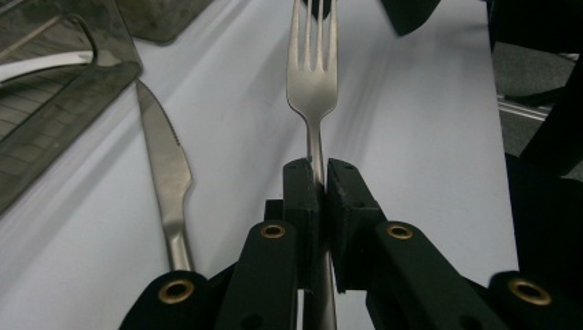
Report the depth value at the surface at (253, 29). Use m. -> Maybe 0.266 m.
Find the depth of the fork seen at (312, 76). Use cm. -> Roughly 12.8 cm from the viewpoint.
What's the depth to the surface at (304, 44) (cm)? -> Estimated at 13.8 cm.
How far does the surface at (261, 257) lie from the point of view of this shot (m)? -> Estimated at 0.061 m.
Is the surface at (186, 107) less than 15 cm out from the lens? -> no
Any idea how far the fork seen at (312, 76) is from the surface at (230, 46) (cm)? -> Close to 15.1 cm.
